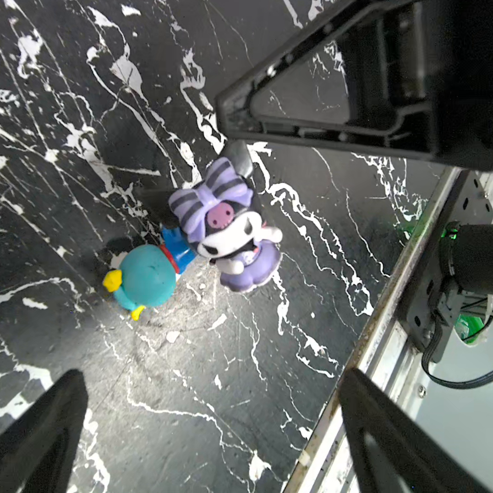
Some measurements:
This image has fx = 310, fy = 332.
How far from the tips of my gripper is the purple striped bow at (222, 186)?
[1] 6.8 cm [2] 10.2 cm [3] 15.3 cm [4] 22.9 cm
[1]
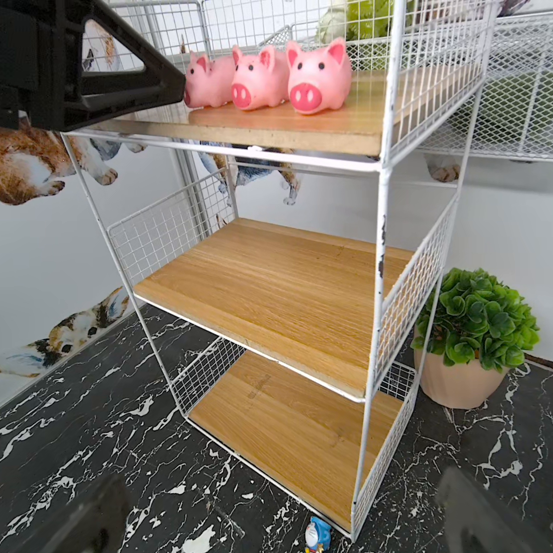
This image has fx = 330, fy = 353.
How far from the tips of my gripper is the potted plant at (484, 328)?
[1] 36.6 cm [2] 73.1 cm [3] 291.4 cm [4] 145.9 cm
[1]
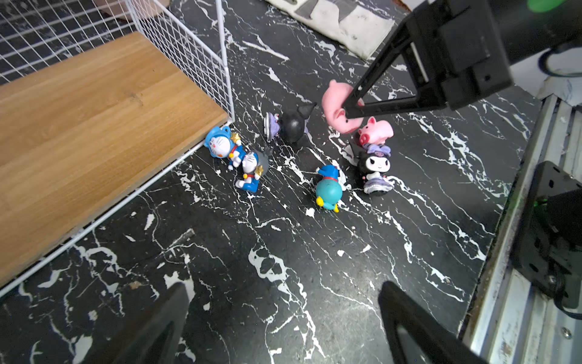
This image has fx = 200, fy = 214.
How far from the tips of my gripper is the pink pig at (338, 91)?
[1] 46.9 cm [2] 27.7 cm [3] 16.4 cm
[3]
